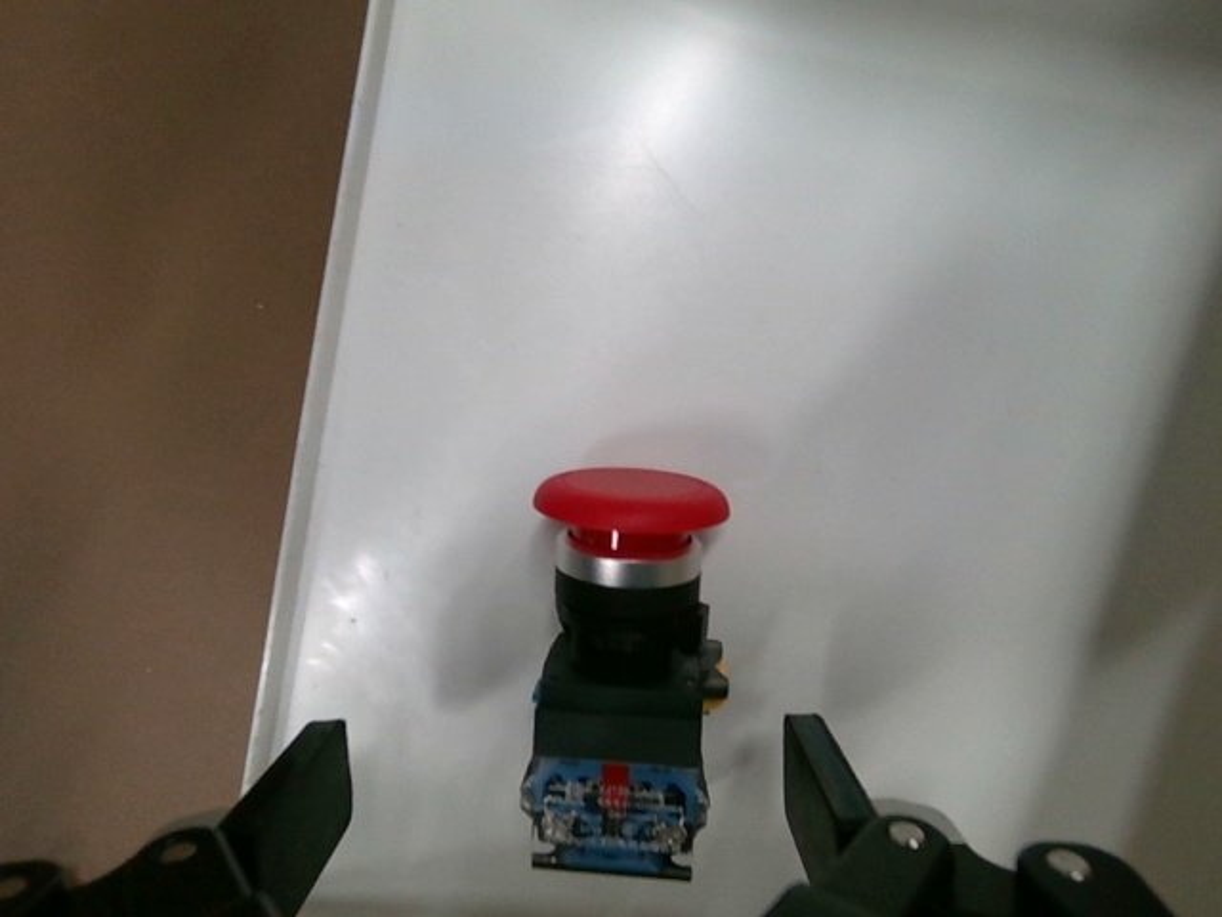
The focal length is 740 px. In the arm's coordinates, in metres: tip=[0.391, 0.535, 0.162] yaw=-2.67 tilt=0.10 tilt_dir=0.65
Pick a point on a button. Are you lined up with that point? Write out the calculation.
Button: pixel (627, 631)
Where the gripper would land: (577, 696)
Gap right in the picture ≈ 0.011 m
Gap up in the picture ≈ 0.013 m
Picture right, in the arm's axes = (cos(yaw), sin(yaw)) = (cos(-2.67), sin(-2.67)) = (-0.891, -0.454)
Picture up, in the arm's axes = (-sin(yaw), cos(yaw)) = (0.454, -0.891)
Move = gap right * picture right + gap up * picture up = 0.011 * (-0.891, -0.454) + 0.013 * (0.454, -0.891) = (-0.004, -0.017) m
Target = tip + move = (0.391, 0.535) + (-0.004, -0.017) = (0.387, 0.518) m
Distance to move = sqrt((-0.004)^2 + (-0.017)^2) = 0.017 m
Lined up (within 0.02 m)? 0.017 < 0.02, so yes
